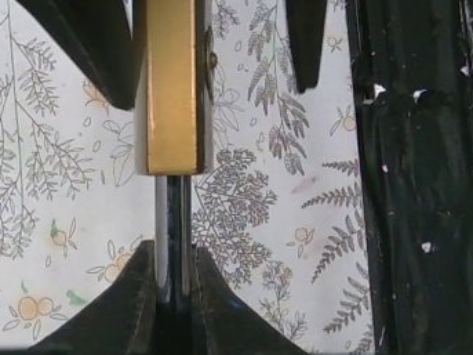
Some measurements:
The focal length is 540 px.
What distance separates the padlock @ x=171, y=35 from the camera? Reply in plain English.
Roughly 8.9 centimetres.

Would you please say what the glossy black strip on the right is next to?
The pale plant-patterned surface

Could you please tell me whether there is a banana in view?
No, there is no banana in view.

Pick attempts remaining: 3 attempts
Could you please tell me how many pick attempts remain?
There are 3 attempts remaining.

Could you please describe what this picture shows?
A gold-coloured block with shiny metal below it, resembling a padlock, is seen among black gripper parts above a pale surface printed with plants, with a glossy black strip at the right.

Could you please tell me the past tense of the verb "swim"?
Swam

